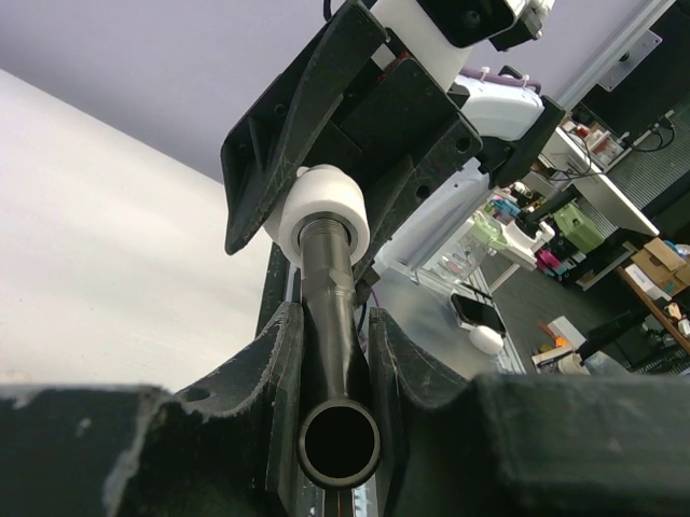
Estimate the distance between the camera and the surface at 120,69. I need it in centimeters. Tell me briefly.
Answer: I'd estimate 70.9 centimeters.
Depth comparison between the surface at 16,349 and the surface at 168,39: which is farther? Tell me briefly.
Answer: The farther one is the surface at 168,39.
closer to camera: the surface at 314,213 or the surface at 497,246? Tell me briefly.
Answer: That would be the surface at 314,213.
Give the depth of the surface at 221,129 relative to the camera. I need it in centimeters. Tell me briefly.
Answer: It's roughly 77.6 centimeters from the lens.
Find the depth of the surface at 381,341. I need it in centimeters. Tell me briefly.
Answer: I'd estimate 10.6 centimeters.
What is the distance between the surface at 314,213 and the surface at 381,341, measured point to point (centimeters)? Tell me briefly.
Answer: Around 7.7 centimeters.
